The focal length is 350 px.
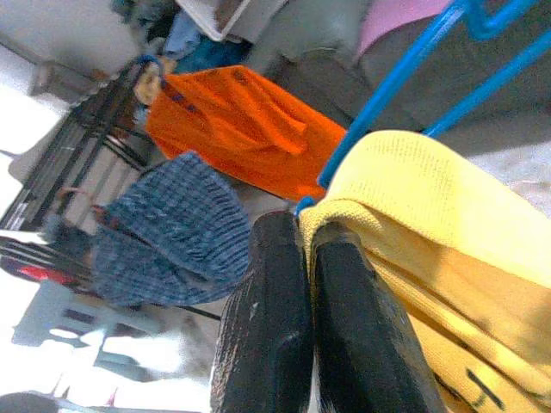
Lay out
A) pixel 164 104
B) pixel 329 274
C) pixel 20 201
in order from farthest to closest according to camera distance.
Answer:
pixel 20 201, pixel 164 104, pixel 329 274

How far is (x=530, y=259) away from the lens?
108 mm

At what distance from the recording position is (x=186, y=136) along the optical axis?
94.3 cm

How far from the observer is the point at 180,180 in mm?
718

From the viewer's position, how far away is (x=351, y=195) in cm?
9.5

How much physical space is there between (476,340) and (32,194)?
1.338 meters

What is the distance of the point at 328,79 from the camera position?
95.3 centimetres

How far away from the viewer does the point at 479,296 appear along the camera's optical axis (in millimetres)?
112

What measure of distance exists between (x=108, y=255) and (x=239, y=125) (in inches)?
17.04

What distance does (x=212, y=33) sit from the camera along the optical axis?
1.090 m

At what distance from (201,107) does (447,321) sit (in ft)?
2.718

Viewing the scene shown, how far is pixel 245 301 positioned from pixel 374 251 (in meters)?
0.049

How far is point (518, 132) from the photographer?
0.876 m

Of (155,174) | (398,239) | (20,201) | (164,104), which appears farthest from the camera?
(20,201)

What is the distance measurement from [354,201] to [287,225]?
2.4 centimetres

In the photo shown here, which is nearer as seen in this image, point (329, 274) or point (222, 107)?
point (329, 274)

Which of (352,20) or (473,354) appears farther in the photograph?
(352,20)

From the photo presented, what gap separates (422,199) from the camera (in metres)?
0.099

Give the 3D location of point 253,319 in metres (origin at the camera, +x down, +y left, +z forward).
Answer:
(0.020, 0.004, 0.061)

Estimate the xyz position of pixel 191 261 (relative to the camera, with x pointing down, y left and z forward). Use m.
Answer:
(0.125, 0.190, 0.766)

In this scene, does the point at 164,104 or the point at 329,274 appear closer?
the point at 329,274

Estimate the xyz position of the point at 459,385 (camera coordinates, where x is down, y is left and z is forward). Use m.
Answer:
(0.058, -0.058, 0.109)

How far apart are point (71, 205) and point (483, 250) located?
2.444 feet
